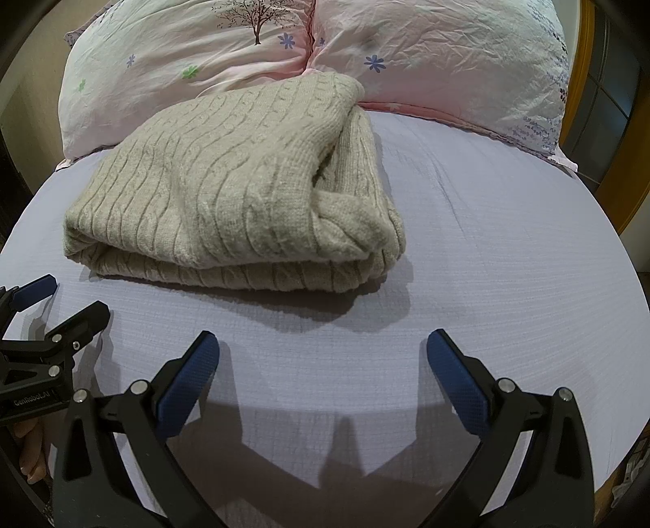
camera-to-sheet at pixel column 508, row 244 distance (cm) = 16.3
pixel column 220, row 249 depth from viewpoint (cm) = 9.8
pixel column 404, row 213 or pixel column 252, row 337 nearer camera = pixel column 252, row 337
distance from the sheet at pixel column 508, row 244 to pixel column 220, row 249 (cm) = 20.1
pixel column 384, row 429-pixel column 211, row 125 closer to camera = pixel column 384, row 429
range to pixel column 258, row 380 (cm) = 10.7
depth at pixel column 247, row 155 (cm) = 10.0
3D dist pixel column 404, row 213 to pixel column 252, row 337 (cm) = 13.2
